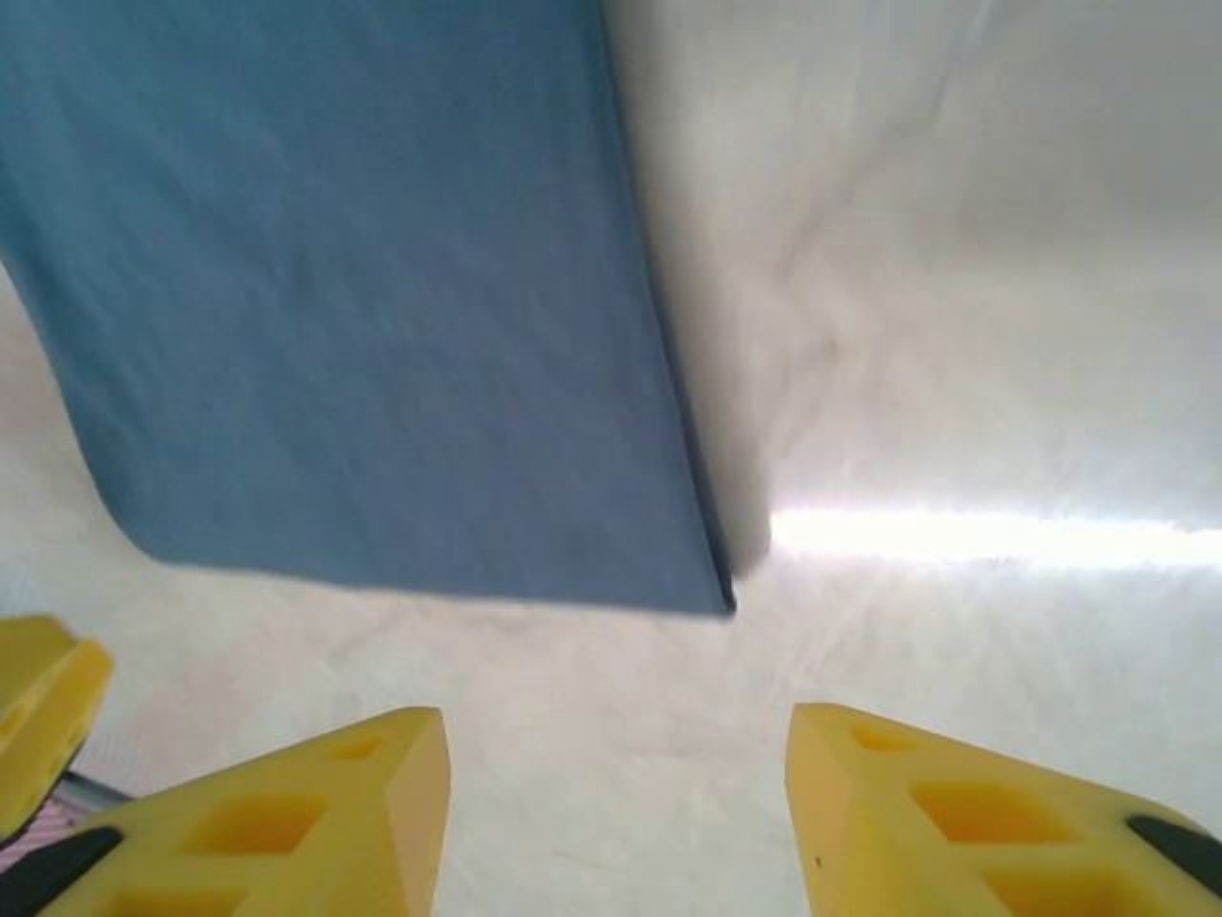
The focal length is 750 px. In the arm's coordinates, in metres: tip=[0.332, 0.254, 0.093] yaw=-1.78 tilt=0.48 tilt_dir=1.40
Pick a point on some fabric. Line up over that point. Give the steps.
Fabric: pixel (325, 249)
Going straight down, the gripper lands at: (790, 466)
Error right in the picture ≈ -0.120 m
Error up in the picture ≈ 0.037 m
Picture right, in the arm's axes = (cos(yaw), sin(yaw)) = (cos(-1.78), sin(-1.78)) = (-0.208, -0.978)
Picture up, in the arm's axes = (-sin(yaw), cos(yaw)) = (0.978, -0.208)
Move = error right · picture right + error up · picture up = -0.120 · (-0.208, -0.978) + 0.037 · (0.978, -0.208) = (0.061, 0.110) m
Target = tip + move = (0.332, 0.254) + (0.061, 0.110) = (0.393, 0.364) m
Length of the move = √(0.061² + 0.110²) = 0.126 m
Lined up already (within 0.02 m)? 0.126 ≥ 0.02, so no
